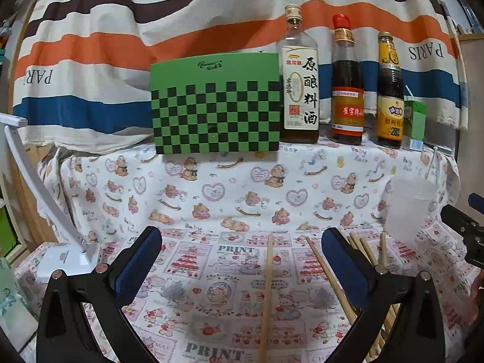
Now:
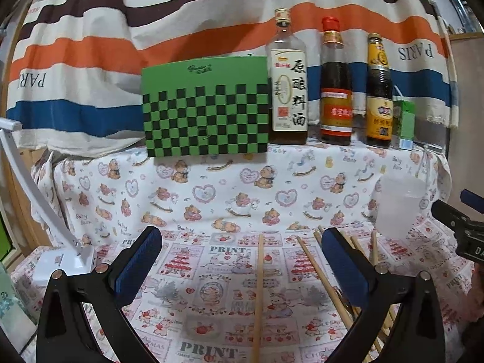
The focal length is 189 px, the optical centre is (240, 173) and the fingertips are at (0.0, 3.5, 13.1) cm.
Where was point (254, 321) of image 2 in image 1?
[262, 323]
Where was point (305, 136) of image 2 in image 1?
[316, 134]
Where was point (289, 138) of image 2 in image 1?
[300, 136]
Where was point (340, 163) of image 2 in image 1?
[351, 163]
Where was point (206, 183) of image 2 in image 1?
[216, 181]
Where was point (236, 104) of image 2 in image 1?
[247, 101]
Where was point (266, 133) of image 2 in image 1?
[277, 132]
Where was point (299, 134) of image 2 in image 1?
[310, 132]
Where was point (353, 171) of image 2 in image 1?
[364, 171]
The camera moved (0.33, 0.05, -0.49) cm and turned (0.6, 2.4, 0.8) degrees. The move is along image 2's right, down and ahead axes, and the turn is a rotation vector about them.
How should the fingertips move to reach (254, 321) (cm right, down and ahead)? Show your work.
Same point in image 1: (262, 323)
Lens distortion: too large to triangulate
Depth ≈ 15.0 cm
Right of the camera ≈ 1.5 cm
Down from the camera ≈ 15.3 cm
Offset = (right, down, depth) − fingertips = (1.5, 15.3, 15.0) − (0.0, 3.5, 13.1) = (1.5, 11.8, 1.9) cm
Between the fingers? no
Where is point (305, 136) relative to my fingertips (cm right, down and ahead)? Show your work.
Same point in image 1: (316, 134)
Lens distortion: small
Without the rotation = (316, 134) rotated by (-0.6, -2.4, -0.8) degrees = (306, 136)
Shift in x = 306 − 305 = 1 px, too small to triangulate
Depth ≈ 30.4 cm
Right of the camera ≈ 11.0 cm
Down from the camera ≈ -6.3 cm
Offset = (right, down, depth) − fingertips = (11.0, -6.3, 30.4) − (0.0, 3.5, 13.1) = (11.0, -9.8, 17.3) cm
Between the fingers? no
